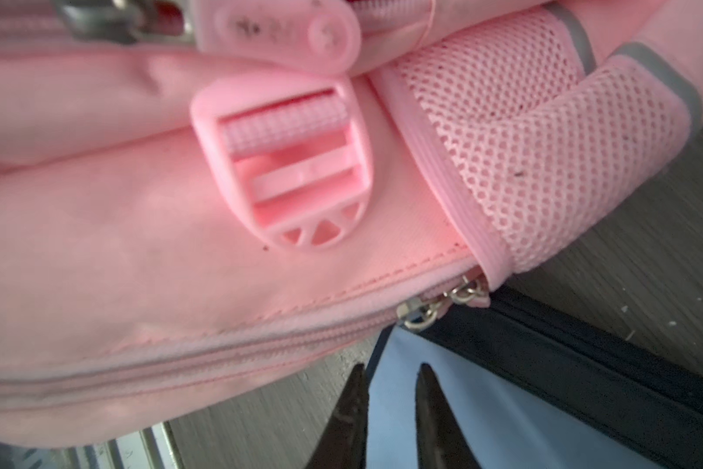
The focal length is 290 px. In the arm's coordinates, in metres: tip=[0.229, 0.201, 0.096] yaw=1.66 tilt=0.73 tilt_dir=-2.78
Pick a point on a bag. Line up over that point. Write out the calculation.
Bag: pixel (401, 183)
Where the gripper would land: (412, 349)
Offset right in the image ≈ 0.010 m, after correcting for the viewing angle (in raw pixels, the point is left of the landing spot)
Offset up in the image ≈ 0.051 m
Image right, in the arm's axes = (cos(yaw), sin(yaw)) = (cos(1.66), sin(1.66)) = (-0.089, 0.996)
Image up, in the arm's axes = (-sin(yaw), cos(yaw)) = (-0.996, -0.089)
Move = offset right × image right + offset up × image up = 0.010 × (-0.089, 0.996) + 0.051 × (-0.996, -0.089) = (-0.052, 0.005) m
New position = tip + move = (0.229, 0.201) + (-0.052, 0.005) = (0.177, 0.206) m
Length of the move = √((-0.052)² + 0.005²) = 0.052 m
Lined up before moving (within 0.02 m)? 0.052 ≥ 0.02, so no
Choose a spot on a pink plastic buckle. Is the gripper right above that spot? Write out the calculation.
Pink plastic buckle: pixel (279, 127)
Where the gripper would land: (412, 349)
Offset right in the image ≈ -0.010 m
Offset up in the image ≈ 0.056 m
Image right, in the arm's axes = (cos(yaw), sin(yaw)) = (cos(1.66), sin(1.66)) = (-0.089, 0.996)
Image up, in the arm's axes = (-sin(yaw), cos(yaw)) = (-0.996, -0.089)
Move = offset right × image right + offset up × image up = -0.010 × (-0.089, 0.996) + 0.056 × (-0.996, -0.089) = (-0.055, -0.015) m
New position = tip + move = (0.229, 0.201) + (-0.055, -0.015) = (0.174, 0.186) m
Length of the move = √((-0.055)² + (-0.015)²) = 0.057 m
Lined up (within 0.02 m)? 0.057 ≥ 0.02, so no
